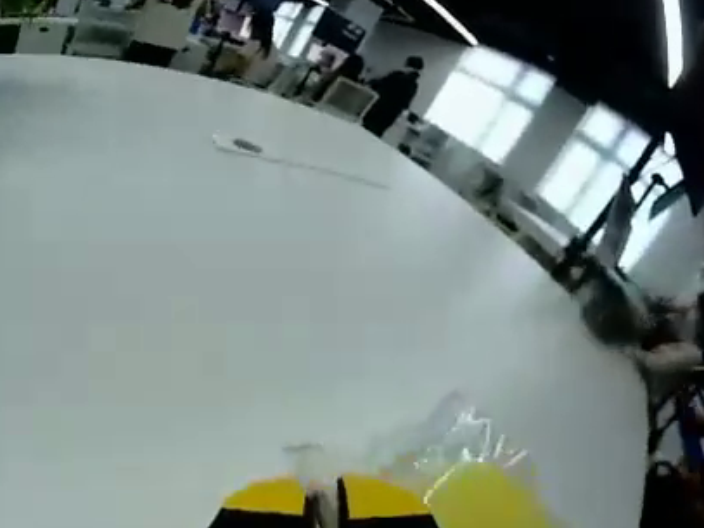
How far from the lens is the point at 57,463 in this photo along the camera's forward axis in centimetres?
8.0

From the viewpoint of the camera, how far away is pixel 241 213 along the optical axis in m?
0.285

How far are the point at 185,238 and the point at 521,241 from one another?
2141mm

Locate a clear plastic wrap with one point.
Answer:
(448,435)

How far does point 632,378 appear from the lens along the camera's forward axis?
55.1 centimetres

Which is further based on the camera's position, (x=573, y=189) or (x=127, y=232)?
(x=573, y=189)

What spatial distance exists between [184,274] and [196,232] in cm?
4.9

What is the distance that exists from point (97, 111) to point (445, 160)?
14.701 feet

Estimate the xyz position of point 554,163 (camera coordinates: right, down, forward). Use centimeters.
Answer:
(244.3, -125.9, 382.6)

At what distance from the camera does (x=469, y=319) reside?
34.0 cm

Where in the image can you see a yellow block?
(497,520)

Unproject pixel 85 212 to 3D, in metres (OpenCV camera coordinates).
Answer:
(-0.171, -0.039, 0.190)

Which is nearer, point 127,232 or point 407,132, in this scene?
point 127,232

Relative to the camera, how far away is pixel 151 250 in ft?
0.641

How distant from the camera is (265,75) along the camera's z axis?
100.03 inches

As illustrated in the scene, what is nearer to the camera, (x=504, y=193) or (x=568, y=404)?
(x=568, y=404)

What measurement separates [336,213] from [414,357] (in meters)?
0.194

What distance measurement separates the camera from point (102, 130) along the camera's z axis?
29.4 centimetres

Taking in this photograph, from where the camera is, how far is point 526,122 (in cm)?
404.2
